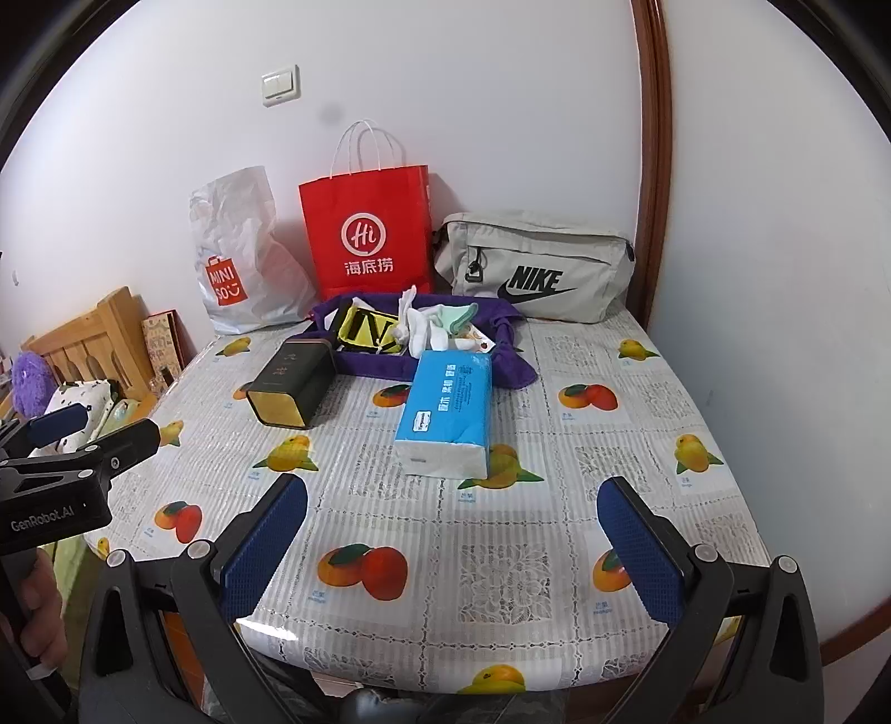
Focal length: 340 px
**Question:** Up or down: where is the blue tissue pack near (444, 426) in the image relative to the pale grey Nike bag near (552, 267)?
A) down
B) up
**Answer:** A

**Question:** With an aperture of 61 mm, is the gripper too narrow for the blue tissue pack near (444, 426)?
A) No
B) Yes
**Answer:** B

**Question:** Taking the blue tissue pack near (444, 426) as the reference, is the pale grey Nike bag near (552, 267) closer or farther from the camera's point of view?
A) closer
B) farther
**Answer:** B

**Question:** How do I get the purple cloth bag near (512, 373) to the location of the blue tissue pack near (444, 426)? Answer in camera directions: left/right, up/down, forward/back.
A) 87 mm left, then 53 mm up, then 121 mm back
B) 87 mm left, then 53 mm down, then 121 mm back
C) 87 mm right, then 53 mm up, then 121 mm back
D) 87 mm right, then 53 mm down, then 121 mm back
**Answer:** B

